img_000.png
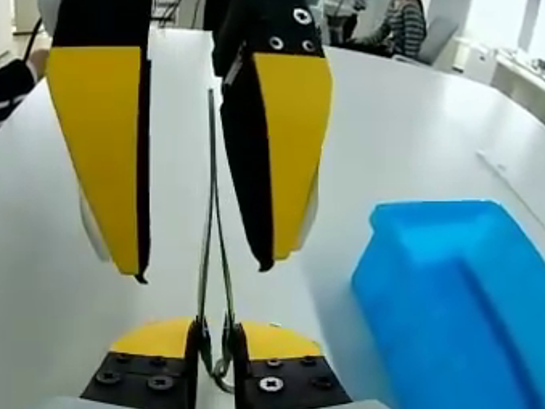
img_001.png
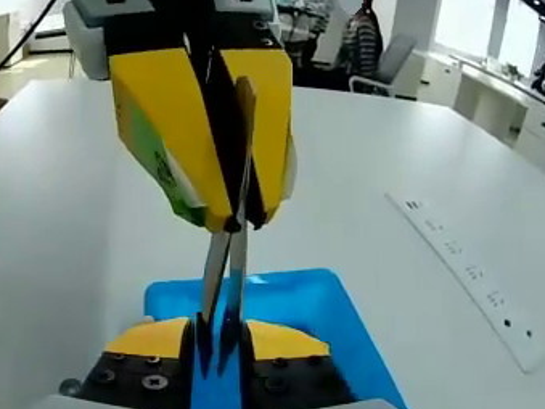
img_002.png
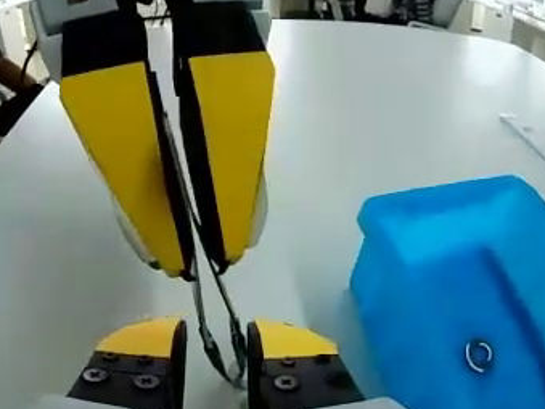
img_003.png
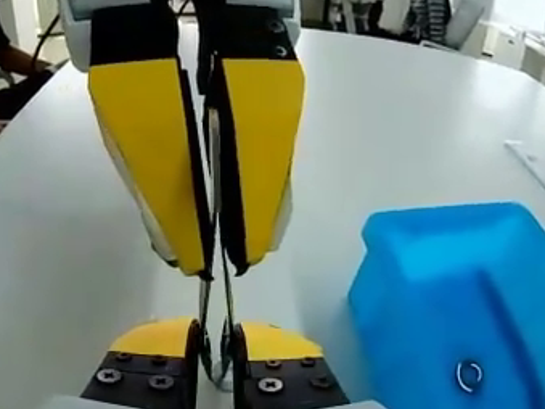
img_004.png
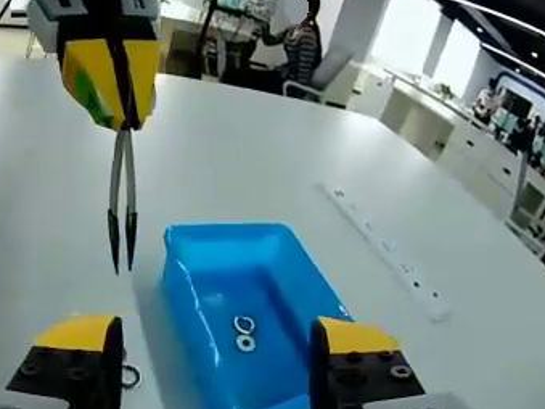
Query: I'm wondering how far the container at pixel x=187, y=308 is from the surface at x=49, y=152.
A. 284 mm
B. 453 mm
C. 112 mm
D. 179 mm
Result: A
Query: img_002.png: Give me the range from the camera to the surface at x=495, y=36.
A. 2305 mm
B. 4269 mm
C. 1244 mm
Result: A
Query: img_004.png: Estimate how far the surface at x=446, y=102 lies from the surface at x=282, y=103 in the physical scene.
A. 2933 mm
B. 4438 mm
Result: B
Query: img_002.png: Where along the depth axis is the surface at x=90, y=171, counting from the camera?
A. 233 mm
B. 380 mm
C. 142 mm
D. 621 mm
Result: A
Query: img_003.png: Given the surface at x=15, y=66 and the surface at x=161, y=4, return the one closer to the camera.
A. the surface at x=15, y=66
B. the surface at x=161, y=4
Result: B
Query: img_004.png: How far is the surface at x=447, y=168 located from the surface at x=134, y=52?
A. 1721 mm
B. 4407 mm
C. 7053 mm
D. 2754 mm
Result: D
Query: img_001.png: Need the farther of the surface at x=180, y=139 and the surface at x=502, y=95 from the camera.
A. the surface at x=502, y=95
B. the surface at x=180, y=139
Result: A
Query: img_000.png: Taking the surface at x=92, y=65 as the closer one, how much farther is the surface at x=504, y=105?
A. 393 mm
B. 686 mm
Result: B
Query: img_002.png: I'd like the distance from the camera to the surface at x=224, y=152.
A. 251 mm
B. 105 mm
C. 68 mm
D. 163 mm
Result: C
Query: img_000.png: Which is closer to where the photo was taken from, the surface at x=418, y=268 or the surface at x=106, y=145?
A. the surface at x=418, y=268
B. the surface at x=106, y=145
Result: B
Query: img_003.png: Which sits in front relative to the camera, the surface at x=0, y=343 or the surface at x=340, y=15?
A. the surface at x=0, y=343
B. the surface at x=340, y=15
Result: A
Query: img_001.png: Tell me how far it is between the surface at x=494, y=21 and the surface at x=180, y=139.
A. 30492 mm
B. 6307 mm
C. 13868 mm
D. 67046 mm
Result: B
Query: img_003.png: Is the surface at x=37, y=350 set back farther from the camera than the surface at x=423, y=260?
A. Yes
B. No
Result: B
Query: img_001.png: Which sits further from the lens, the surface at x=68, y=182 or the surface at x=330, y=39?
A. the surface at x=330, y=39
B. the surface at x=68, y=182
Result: A
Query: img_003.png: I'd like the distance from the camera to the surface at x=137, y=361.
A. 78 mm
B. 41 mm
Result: A
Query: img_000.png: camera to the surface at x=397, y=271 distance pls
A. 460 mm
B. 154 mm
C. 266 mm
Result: B
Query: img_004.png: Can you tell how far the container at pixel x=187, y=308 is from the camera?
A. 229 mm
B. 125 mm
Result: A
